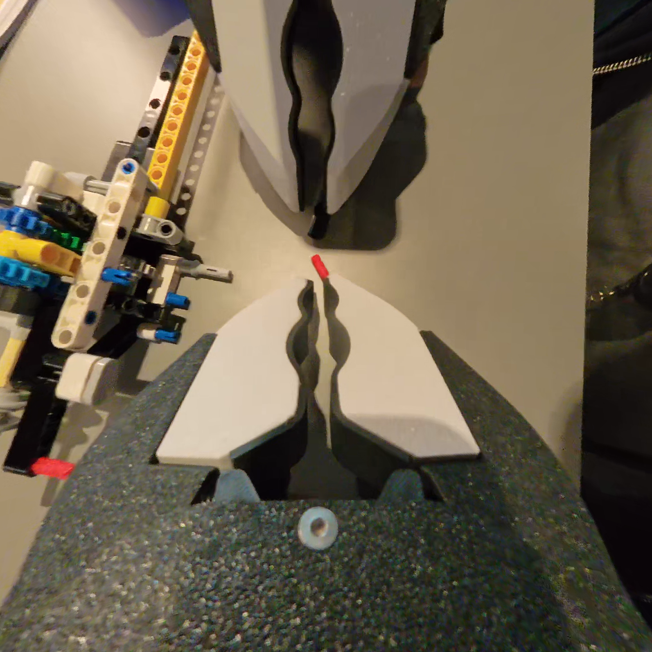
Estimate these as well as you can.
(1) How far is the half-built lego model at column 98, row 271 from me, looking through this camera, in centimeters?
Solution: 11.3 cm from the camera.
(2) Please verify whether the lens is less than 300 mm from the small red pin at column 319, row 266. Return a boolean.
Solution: true
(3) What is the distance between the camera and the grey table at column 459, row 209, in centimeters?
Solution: Maybe 15.8 cm.
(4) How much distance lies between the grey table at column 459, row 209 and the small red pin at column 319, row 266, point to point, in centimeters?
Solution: I get 7.5 cm.
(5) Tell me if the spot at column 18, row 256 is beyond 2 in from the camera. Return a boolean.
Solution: true
